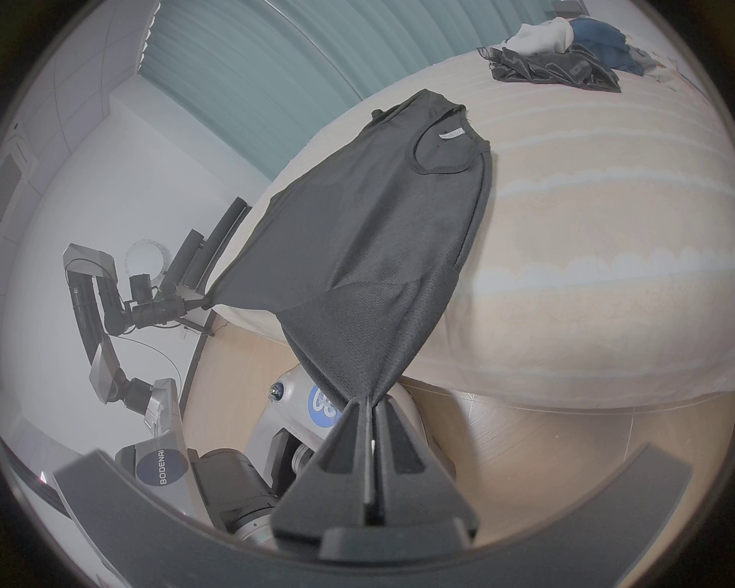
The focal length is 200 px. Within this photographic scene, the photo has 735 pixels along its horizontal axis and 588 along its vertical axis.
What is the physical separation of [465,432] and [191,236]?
8.660 feet

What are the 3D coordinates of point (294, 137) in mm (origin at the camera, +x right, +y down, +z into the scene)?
(-751, -1638, 1670)

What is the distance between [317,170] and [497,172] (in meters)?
0.416

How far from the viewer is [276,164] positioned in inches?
81.16

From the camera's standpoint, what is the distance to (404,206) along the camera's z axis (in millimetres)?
179

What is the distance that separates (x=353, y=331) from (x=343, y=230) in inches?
5.01

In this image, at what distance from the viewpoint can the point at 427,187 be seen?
170 mm

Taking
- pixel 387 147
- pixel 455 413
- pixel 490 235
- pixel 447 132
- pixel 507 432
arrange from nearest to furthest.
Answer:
pixel 490 235
pixel 447 132
pixel 387 147
pixel 507 432
pixel 455 413

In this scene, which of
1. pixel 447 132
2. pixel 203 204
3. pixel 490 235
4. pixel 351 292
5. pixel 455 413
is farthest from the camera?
pixel 203 204

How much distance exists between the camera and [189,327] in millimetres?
1799

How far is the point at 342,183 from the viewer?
28.8 cm

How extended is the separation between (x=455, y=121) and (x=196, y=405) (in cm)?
253.9

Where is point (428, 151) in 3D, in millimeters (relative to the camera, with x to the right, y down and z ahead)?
(72, -168, 197)

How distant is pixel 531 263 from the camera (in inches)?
3.71

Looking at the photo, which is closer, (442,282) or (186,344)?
(442,282)

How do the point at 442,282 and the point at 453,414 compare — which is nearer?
the point at 442,282

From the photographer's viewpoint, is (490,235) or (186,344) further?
(186,344)

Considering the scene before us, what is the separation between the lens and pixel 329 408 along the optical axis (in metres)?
0.318

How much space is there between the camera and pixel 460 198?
13.8 centimetres

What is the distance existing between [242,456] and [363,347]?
39.5 centimetres

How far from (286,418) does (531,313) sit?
0.465 m

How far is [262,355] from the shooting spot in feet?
3.537

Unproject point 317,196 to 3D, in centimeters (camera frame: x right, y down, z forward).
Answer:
(-8.7, -17.3, 32.6)
